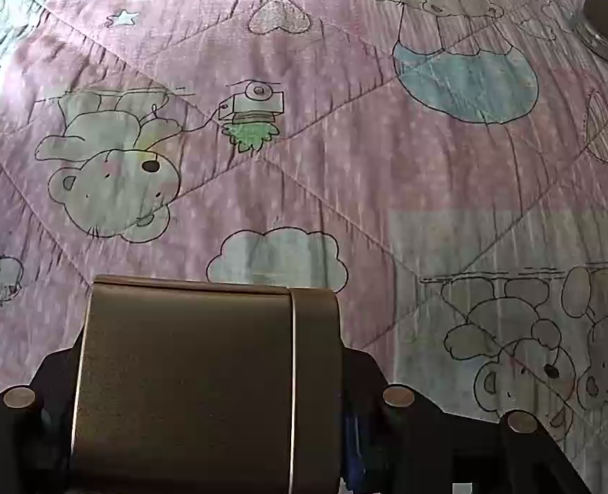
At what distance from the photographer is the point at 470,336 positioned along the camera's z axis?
0.201 m

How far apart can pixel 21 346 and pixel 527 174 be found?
0.302 metres

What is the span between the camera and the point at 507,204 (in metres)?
0.231

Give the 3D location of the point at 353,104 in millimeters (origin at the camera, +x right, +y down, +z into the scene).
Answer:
(33, -86, 258)

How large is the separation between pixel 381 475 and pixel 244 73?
25.2 centimetres

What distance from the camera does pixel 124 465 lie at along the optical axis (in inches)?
2.69

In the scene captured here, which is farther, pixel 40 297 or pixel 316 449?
pixel 40 297

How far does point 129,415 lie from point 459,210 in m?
0.201

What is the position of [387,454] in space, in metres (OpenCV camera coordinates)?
(0.017, 0.039, 0.076)

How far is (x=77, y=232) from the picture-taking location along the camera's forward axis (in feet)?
0.726

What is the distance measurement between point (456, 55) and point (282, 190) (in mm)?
167

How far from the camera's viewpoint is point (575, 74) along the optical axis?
277 mm

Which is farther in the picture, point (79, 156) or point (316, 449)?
point (79, 156)

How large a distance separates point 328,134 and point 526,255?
0.133 metres

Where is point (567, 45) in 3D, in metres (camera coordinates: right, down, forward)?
(0.232, -0.155, 0.291)

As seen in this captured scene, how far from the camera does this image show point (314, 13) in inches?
11.67

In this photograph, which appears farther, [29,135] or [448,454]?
[29,135]

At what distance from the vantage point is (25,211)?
226mm

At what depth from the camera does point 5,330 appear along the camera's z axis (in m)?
0.195

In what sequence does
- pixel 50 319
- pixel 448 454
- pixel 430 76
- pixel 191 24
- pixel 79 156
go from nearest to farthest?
pixel 448 454 < pixel 50 319 < pixel 79 156 < pixel 430 76 < pixel 191 24

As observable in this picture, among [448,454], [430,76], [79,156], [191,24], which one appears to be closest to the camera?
[448,454]

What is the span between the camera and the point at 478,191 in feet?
0.767

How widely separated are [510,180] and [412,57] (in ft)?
0.358
